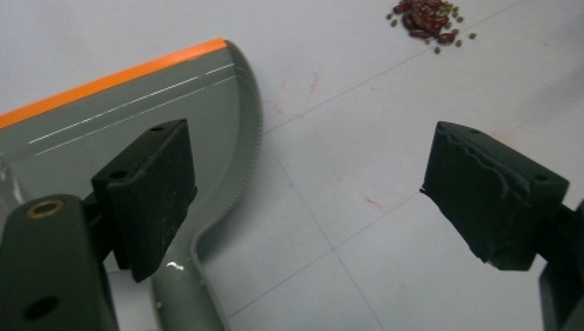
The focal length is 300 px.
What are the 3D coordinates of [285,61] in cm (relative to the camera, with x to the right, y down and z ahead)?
(-0.5, -8.3, 23.8)

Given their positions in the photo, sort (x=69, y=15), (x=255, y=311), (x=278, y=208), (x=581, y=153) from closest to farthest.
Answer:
(x=255, y=311)
(x=278, y=208)
(x=581, y=153)
(x=69, y=15)

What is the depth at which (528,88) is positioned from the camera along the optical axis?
0.782 ft

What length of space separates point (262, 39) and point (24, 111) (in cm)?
18.0

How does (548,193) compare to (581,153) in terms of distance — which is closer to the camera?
(548,193)

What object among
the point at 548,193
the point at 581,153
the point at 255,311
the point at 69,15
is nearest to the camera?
the point at 548,193

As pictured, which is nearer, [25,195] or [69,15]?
[25,195]

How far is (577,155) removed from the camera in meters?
0.219

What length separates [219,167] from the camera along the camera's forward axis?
0.672 feet

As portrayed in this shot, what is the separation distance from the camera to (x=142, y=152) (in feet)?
0.257

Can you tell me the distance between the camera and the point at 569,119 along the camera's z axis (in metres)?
0.230

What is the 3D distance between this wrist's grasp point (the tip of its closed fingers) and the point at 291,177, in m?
0.098

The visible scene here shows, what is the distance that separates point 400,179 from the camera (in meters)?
0.207

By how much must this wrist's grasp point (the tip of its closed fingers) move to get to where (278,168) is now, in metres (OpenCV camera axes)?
(-0.014, 0.007, 0.099)

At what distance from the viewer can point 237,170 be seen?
0.653 ft

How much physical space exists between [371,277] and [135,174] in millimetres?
157

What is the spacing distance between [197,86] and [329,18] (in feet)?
0.416

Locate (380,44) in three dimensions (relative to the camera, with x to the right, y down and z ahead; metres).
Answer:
(0.074, -0.101, 0.248)

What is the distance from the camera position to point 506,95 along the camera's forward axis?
0.773 feet

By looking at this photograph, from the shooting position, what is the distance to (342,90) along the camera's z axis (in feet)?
0.758

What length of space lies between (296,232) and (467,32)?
227 mm

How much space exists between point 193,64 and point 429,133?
7.36 inches

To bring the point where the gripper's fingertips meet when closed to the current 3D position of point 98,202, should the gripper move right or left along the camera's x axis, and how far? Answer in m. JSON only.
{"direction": "left", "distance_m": 0.050}

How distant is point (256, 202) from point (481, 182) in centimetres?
14.2

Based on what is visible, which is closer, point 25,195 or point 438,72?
point 25,195

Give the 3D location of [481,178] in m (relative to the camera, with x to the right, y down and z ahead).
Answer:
(0.049, 0.003, 0.078)

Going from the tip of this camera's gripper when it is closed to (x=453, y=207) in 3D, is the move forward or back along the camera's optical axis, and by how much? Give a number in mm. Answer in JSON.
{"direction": "back", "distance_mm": 20}
